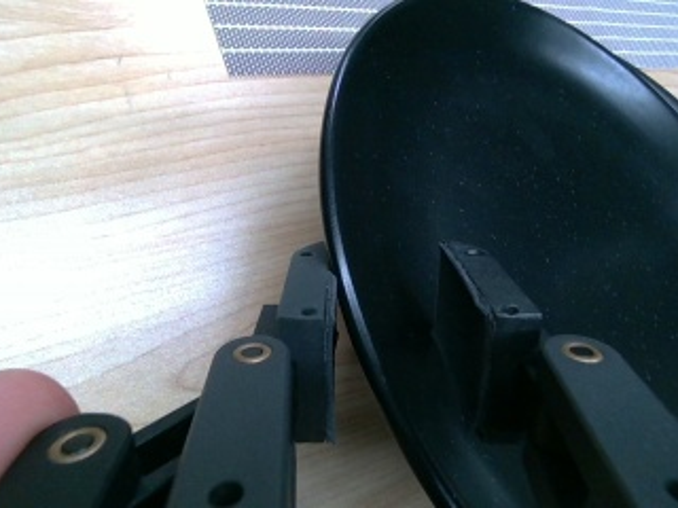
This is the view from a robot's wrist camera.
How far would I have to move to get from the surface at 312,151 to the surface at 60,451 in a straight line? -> It's about 143 millimeters.
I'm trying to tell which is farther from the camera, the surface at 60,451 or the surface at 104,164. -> The surface at 104,164 is deeper.
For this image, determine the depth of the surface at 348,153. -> About 124 millimeters from the camera.
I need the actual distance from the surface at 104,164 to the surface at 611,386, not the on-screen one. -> Straight line: 150 millimeters.
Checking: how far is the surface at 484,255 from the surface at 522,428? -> About 36 millimeters, straight-line.
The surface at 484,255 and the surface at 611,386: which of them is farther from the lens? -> That's the surface at 484,255.
